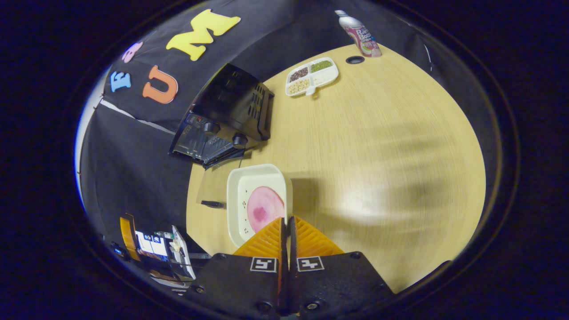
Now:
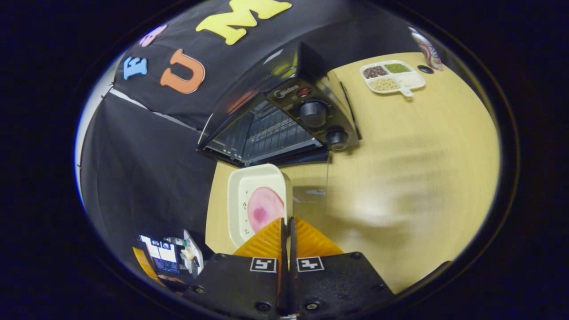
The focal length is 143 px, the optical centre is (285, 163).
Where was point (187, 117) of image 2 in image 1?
[168, 123]
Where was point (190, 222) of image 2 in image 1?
[176, 217]
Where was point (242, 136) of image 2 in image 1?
[202, 139]
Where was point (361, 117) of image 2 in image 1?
[274, 118]
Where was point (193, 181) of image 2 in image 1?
[176, 179]
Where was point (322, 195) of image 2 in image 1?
hidden
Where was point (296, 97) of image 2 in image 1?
[198, 122]
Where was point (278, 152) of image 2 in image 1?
[219, 152]
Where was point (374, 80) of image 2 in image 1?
[293, 83]
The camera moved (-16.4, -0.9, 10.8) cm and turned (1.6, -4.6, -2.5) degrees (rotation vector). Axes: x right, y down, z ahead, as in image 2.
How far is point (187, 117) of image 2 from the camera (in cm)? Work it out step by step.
Match in image 1: (168, 123)
Lens distortion: too large to triangulate
Depth by eye ≈ 76.0 cm
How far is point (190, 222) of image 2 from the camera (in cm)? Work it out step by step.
Match in image 1: (176, 217)
Lens distortion: too large to triangulate
Depth by eye ≈ 100.8 cm
